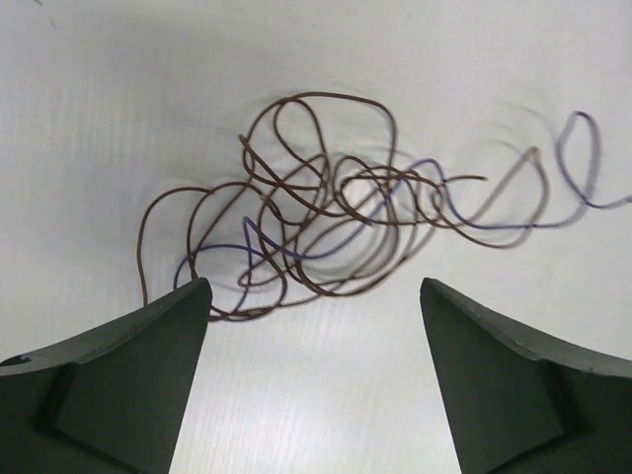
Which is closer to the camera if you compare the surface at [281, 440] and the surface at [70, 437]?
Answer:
surface at [70, 437]
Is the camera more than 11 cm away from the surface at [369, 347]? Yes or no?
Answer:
yes
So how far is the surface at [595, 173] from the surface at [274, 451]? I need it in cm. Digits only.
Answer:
26.1
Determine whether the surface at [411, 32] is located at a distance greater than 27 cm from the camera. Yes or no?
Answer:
no
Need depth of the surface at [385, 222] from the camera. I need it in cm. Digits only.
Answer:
21.0
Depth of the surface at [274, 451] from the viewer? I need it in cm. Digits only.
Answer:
23.5
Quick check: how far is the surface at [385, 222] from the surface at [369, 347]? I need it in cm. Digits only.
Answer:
7.5
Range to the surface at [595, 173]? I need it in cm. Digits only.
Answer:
22.5
